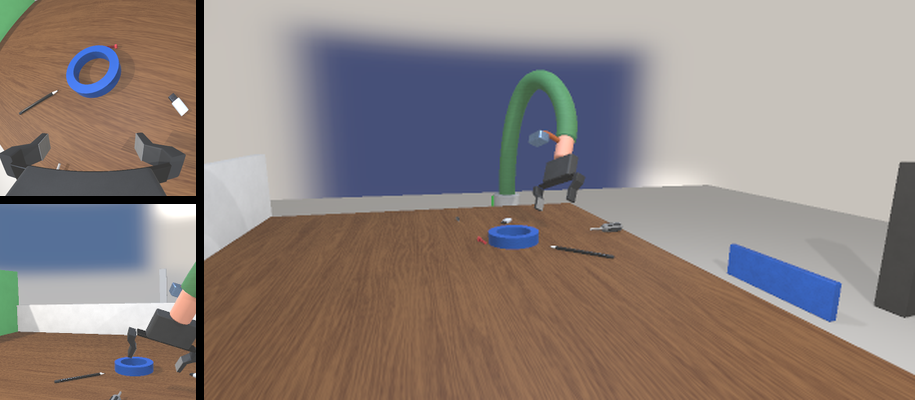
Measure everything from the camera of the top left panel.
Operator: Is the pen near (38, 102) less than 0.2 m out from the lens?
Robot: No.
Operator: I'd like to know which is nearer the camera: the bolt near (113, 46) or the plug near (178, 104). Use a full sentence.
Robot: Between the bolt near (113, 46) and the plug near (178, 104), the one more in the foreground is the plug.
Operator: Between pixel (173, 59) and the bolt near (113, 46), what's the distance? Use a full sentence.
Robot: The vector from pixel (173, 59) to the bolt near (113, 46) has a length of 0.130 m.
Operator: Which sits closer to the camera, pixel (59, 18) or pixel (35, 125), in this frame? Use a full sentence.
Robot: Pixel (59, 18) and pixel (35, 125) differ in depth, and the closer of them is pixel (35, 125).
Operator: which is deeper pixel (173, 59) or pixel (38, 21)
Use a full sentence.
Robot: Between pixel (173, 59) and pixel (38, 21), the greater distance from the camera belongs to pixel (38, 21).
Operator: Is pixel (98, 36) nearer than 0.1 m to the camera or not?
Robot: No.
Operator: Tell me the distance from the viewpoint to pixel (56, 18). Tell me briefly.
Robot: The depth of pixel (56, 18) is 0.424 m.
